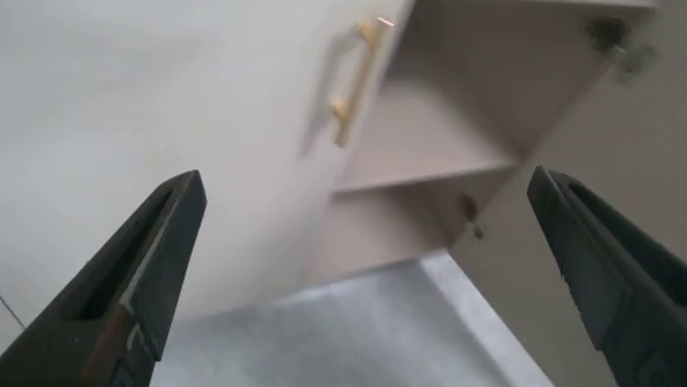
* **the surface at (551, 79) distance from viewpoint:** 68.6 centimetres
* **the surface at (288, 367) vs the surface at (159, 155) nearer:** The surface at (159, 155)
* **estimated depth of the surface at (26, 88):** 27.9 centimetres
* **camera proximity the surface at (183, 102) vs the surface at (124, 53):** The surface at (124, 53)
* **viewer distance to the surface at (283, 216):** 55.1 centimetres
